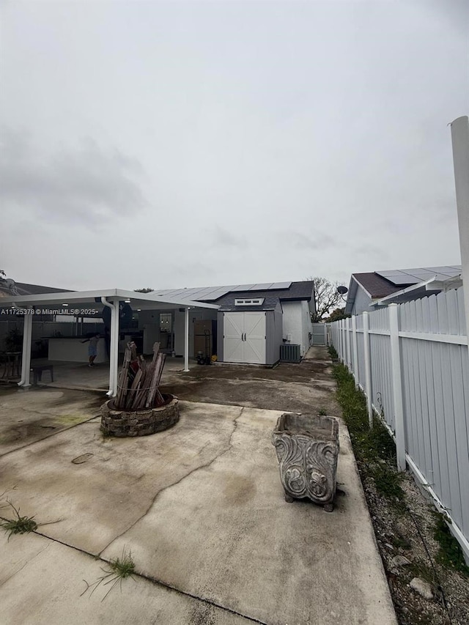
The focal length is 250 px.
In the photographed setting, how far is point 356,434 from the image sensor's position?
12.3ft

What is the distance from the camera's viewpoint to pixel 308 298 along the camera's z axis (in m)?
12.8

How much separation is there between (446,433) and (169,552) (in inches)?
83.0

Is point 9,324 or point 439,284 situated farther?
point 9,324

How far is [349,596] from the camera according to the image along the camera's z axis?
55.6 inches

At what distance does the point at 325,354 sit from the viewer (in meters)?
13.8

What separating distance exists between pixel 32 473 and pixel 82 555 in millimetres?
1558

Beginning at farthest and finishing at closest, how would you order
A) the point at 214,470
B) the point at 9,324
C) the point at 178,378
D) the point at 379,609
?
the point at 9,324 → the point at 178,378 → the point at 214,470 → the point at 379,609

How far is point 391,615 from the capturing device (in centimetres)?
129

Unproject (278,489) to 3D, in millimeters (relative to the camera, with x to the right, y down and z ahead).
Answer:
(432, 1723, 2438)

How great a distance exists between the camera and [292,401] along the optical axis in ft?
17.6

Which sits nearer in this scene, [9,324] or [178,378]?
[178,378]

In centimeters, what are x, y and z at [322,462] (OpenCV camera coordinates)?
(74, 127, 211)

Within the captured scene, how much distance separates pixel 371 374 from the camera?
4168 mm

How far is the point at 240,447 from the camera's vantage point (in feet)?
10.9

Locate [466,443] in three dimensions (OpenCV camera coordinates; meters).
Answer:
(1.42, 0.80, 1.53)

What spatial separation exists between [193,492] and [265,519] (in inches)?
28.5

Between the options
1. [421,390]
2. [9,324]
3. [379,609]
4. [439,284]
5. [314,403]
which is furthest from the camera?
[9,324]

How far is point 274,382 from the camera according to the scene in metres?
7.16

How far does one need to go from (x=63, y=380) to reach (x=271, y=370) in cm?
668

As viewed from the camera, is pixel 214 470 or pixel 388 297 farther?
pixel 388 297

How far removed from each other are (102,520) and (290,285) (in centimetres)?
1352

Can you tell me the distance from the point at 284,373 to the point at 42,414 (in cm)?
655
